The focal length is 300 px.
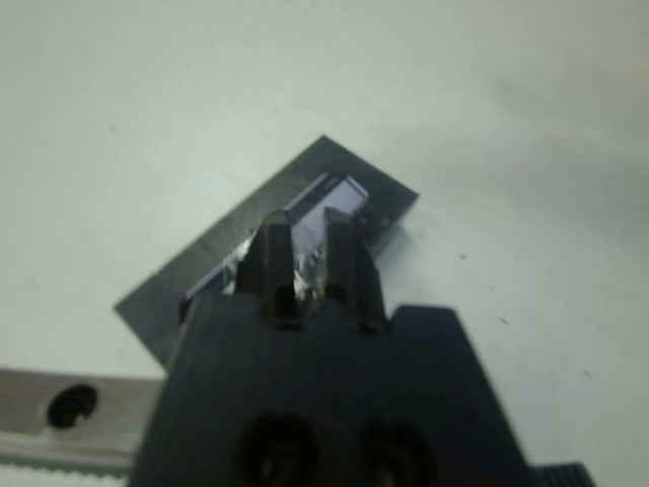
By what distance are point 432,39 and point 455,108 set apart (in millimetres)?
83

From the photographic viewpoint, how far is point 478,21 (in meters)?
0.242

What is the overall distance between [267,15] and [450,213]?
0.219m

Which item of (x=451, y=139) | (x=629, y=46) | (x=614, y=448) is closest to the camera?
(x=614, y=448)

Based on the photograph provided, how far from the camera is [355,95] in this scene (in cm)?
19.3

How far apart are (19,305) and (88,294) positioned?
0.105 feet

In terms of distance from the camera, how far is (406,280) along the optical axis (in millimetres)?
132

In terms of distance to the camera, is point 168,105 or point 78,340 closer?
point 78,340

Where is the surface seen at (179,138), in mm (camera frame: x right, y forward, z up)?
(-74, 176, 63)

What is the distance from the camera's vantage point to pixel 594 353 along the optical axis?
11.6 cm

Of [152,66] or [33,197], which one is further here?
[152,66]

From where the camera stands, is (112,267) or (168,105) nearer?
(112,267)

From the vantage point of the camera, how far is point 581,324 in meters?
0.121

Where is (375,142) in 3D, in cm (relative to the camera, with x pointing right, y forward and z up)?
(4.0, 17.3, 5.9)

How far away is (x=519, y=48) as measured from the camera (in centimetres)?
22.3

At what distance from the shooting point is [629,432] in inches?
4.06

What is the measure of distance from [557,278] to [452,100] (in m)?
0.124

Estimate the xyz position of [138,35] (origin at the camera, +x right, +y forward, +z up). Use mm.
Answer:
(-129, 227, 161)

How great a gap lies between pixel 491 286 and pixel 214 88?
0.642 feet

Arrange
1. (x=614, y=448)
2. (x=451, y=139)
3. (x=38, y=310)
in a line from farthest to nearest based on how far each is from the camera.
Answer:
1. (x=451, y=139)
2. (x=38, y=310)
3. (x=614, y=448)

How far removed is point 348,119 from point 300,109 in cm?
3.0

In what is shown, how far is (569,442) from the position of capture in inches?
4.05

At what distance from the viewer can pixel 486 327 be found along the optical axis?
12.2 centimetres
